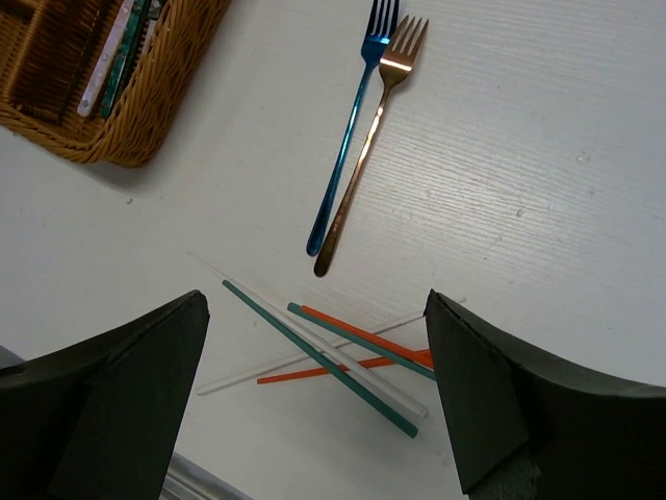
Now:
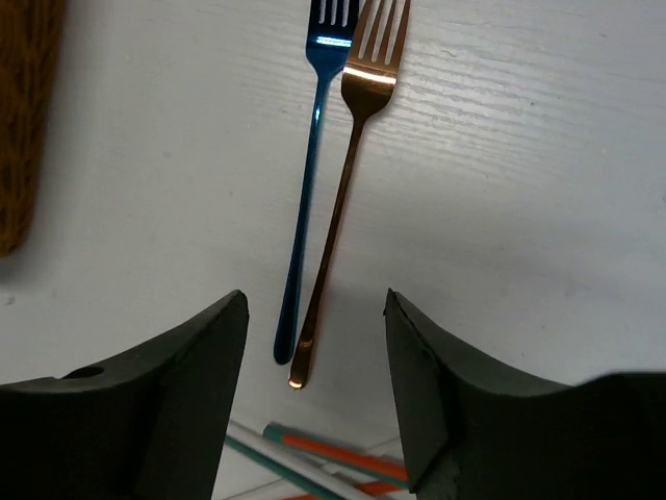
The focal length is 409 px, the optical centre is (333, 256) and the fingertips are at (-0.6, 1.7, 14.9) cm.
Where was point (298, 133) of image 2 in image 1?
[348, 98]
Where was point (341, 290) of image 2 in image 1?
[360, 209]
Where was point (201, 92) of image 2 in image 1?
[292, 71]
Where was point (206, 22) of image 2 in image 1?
[303, 32]
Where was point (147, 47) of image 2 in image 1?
[263, 44]
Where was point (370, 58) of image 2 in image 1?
[399, 51]
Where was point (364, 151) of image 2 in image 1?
[389, 112]
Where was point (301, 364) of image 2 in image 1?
[324, 260]
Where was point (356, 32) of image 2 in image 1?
[393, 35]
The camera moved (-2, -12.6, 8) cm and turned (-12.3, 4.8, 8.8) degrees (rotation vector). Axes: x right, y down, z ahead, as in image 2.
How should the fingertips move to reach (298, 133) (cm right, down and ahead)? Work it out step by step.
Same point in image 1: (348, 98)
Lens distortion: small
Without the rotation = (348, 98) rotated by (12.3, -4.8, -8.8) degrees = (279, -12)
Disparity in y = -12 − 133 = -145 px
Pixels from centre = -12 − 256 = -268 px
Depth = (focal length × move down − pixels from centre × move ahead) ÷ disparity = (409 × (-12.6) − (-268) × 8) ÷ (-145) = (-5153.4 − (-2144)) ÷ (-145) = -3009.4 ÷ (-145) = 20.8 cm
Right of the camera = (x − centre x) × depth ÷ focal length = (298 − 333) × 20.8 ÷ 409 = -1.8 cm
Down from the camera = (y − centre y) × depth ÷ focal length = (133 − 256) × 20.8 ÷ 409 = -6.3 cm
From the fingertips = (right, down, depth) − fingertips = (-1.8, -6.3, 20.8) − (-0.6, 1.7, 14.9) = (-1.2, -8.0, 5.9) cm
Would the fingertips close on that exact spot? no
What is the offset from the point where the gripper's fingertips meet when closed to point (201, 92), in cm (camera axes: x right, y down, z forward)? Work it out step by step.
Same point in image 1: (292, 71)
Lens distortion: small
Without the rotation = (292, 71) rotated by (12.3, -4.8, -8.8) degrees = (209, -39)
Disparity in y = -39 − 92 = -131 px
Pixels from centre = -39 − 256 = -295 px
Depth = (focal length × move down − pixels from centre × move ahead) ÷ disparity = (409 × (-12.6) − (-295) × 8) ÷ (-131) = (-5153.4 − (-2360)) ÷ (-131) = -2793.4 ÷ (-131) = 21.3 cm
Right of the camera = (x − centre x) × depth ÷ focal length = (201 − 333) × 21.3 ÷ 409 = -6.9 cm
Down from the camera = (y − centre y) × depth ÷ focal length = (92 − 256) × 21.3 ÷ 409 = -8.5 cm
From the fingertips = (right, down, depth) − fingertips = (-6.9, -8.5, 21.3) − (-0.6, 1.7, 14.9) = (-6.3, -10.2, 6.4) cm
Would the fingertips close on that exact spot? no
